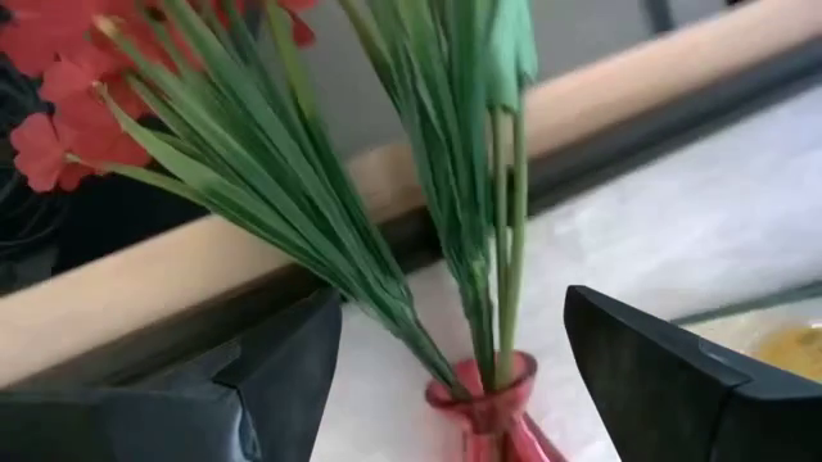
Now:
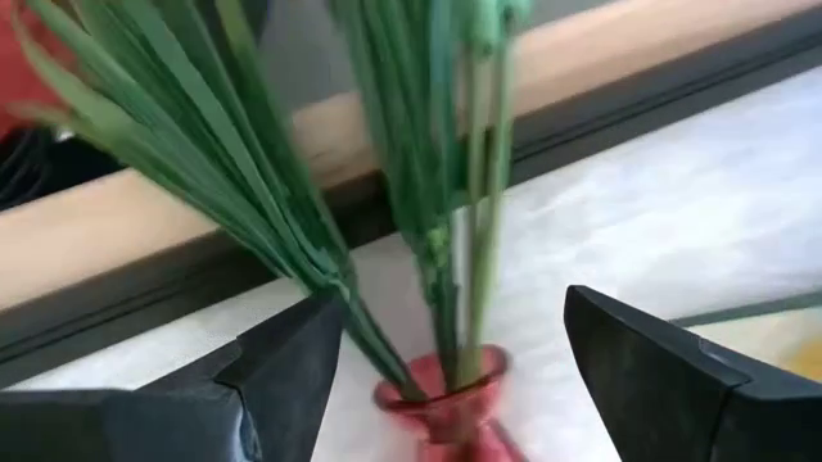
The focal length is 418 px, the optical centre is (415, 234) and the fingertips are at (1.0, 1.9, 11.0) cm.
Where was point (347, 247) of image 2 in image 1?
[402, 272]
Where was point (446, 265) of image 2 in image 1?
[483, 285]
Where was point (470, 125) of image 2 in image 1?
[497, 166]
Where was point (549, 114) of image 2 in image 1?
[554, 154]
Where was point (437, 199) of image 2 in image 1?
[472, 232]
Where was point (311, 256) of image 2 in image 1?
[382, 282]
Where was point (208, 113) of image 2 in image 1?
[299, 169]
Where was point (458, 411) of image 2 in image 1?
[495, 407]
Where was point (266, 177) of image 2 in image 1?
[344, 219]
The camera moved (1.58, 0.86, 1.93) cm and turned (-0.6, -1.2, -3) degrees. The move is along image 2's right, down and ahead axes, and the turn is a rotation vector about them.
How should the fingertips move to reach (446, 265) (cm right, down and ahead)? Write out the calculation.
Same point in image 1: (483, 285)
Lens distortion: small
Corrected for the turn = (483, 285) rotated by (0.6, 1.2, 3) degrees = (489, 284)
Parallax in x = 489 − 446 = 43 px
Pixels from centre = 489 − 415 = 74 px
Depth = (focal length × move right − pixels from centre × move ahead) / parallax = (418 × 1.58 − 74 × 1.93) / 43 = (660.44 − 142.82) / 43 = 517.62 / 43 = 12.0 cm
Right of the camera = (x − centre x) × depth / focal length = (446 − 415) × 12.0 / 418 = 0.9 cm
Down from the camera = (y − centre y) × depth / focal length = (265 − 234) × 12.0 / 418 = 0.9 cm
From the fingertips = (right, down, depth) − fingertips = (0.9, 0.9, 12.0) − (1.0, 1.9, 11.0) = (-0.1, -1.0, 1.0) cm
Is that point where the fingertips would close? maybe
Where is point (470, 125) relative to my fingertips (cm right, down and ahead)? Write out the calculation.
Same point in image 1: (497, 166)
Lens distortion: small
Corrected for the turn = (497, 166) rotated by (0.6, 1.2, 3) degrees = (510, 166)
Parallax in y = 166 − 125 = 41 px
Pixels from centre = 166 − 234 = -68 px
Depth = (focal length × move down − pixels from centre × move ahead) / parallax = (418 × 0.86 − (-68) × 1.93) / 41 = (359.48 − (-131.24)) / 41 = 490.72 / 41 = 12.0 cm
Right of the camera = (x − centre x) × depth / focal length = (470 − 415) × 12.0 / 418 = 1.6 cm
Down from the camera = (y − centre y) × depth / focal length = (125 − 234) × 12.0 / 418 = -3.1 cm
From the fingertips = (right, down, depth) − fingertips = (1.6, -3.1, 12.0) − (1.0, 1.9, 11.0) = (0.6, -5.0, 1.0) cm
Is that point where the fingertips would close? no
